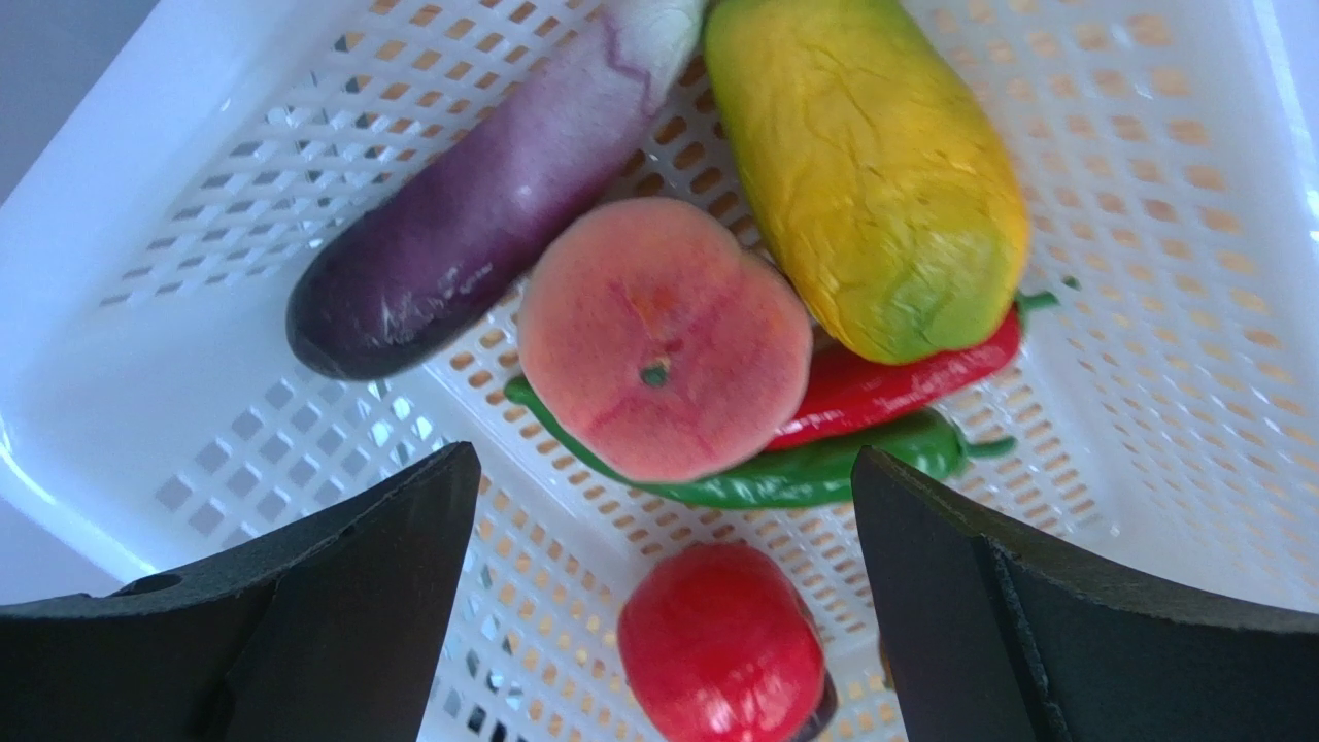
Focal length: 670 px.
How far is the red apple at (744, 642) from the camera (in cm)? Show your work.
Actual span ≈ 7.3 cm
Opposite edges: (617, 642), (818, 642)
Span in the image = 818 − 617 = 201 px
Depth = focal length × actual span / span in the image = 670 × 7.3 / 201 = 24.3 cm
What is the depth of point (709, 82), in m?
0.190
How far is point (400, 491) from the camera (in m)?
0.110
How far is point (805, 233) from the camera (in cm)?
16.4
